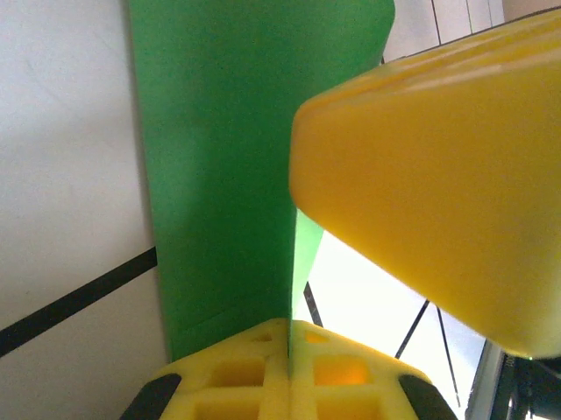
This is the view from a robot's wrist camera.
How far is the green sheet seen at (226, 67) displaced vertically from the end effector's aim, in the end effector frame (centimeters)? Roughly is fine. Spell it out. up: seven centimetres
how far ahead of the gripper tips is the green sheet seen at (226, 67) along its axis
Give it in centimeters. Roughly is fine. Spell it out. three centimetres
In the photo, does the green sheet seen at (226, 67) appear to the left of the hand? Answer yes or no. yes
